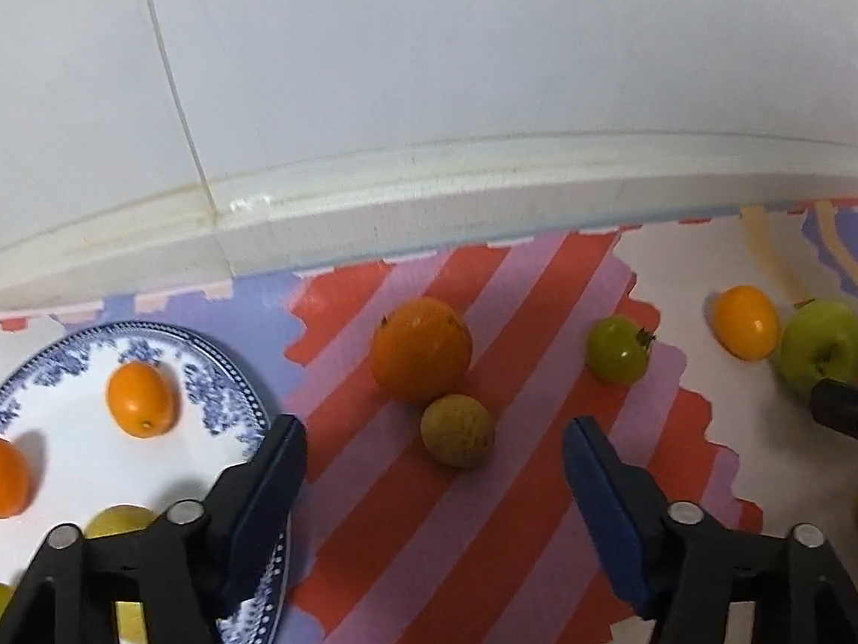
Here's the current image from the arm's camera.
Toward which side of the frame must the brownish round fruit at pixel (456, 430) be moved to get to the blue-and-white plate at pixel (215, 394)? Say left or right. left
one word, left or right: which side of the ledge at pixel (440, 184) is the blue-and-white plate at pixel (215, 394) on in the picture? left
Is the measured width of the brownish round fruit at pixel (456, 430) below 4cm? Yes.
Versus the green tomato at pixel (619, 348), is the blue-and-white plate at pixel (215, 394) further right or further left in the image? left
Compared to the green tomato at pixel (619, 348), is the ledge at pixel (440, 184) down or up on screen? up
